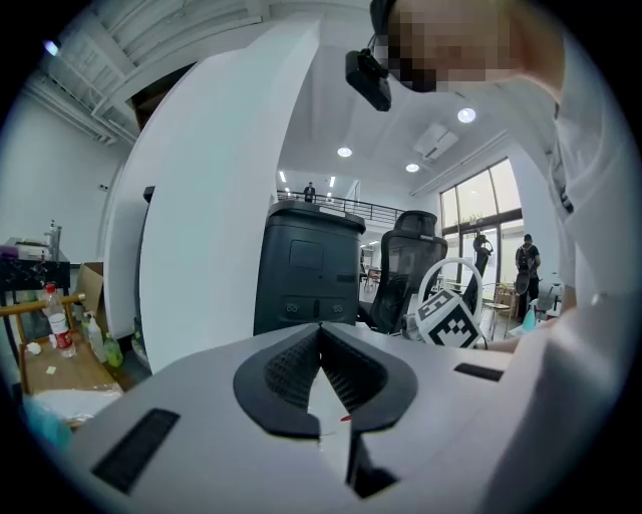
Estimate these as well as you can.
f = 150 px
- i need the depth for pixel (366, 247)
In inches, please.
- Its depth is about 229.0 inches.
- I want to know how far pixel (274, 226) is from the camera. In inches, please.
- Its depth is about 26.4 inches.
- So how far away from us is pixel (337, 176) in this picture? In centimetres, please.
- 560.3 centimetres or so.
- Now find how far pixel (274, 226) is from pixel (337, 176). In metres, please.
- Close to 5.792 metres.
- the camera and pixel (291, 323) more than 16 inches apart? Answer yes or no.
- yes
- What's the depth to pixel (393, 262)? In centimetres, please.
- Roughly 83.2 centimetres.
